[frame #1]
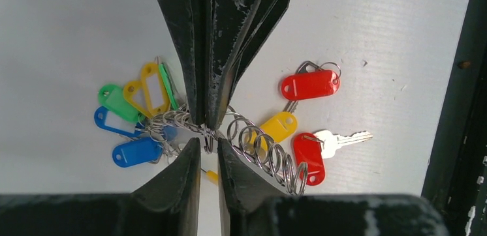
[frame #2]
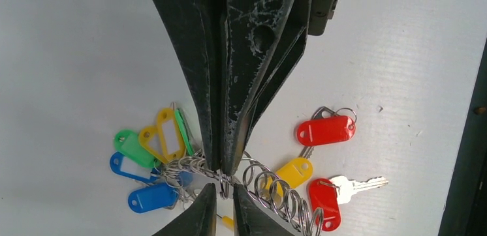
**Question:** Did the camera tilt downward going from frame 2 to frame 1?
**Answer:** yes

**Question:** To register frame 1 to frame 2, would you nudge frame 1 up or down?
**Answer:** down

